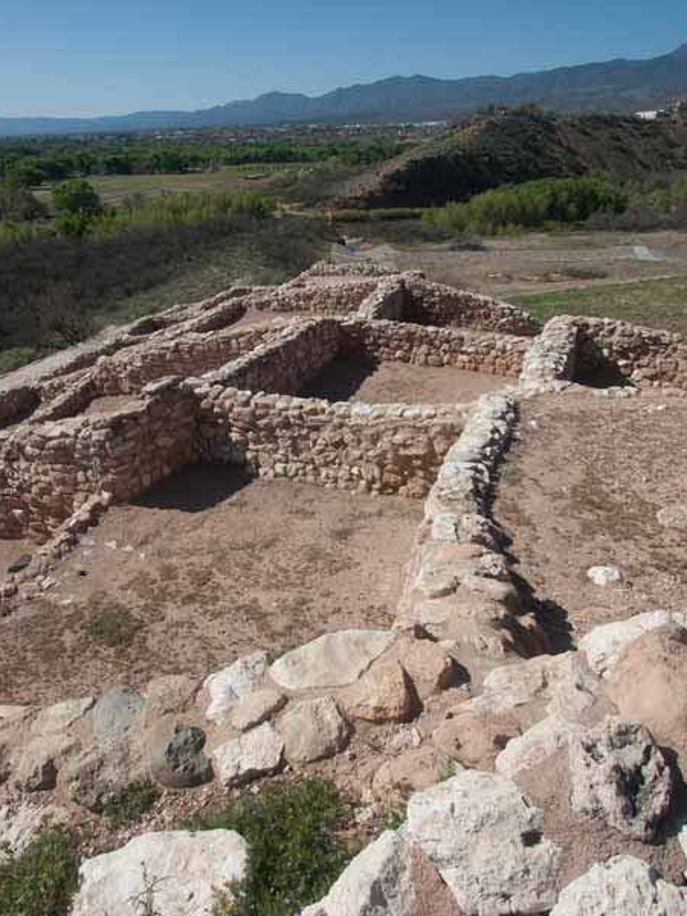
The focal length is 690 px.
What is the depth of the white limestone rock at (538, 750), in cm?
253.9
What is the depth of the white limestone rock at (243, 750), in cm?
307.2
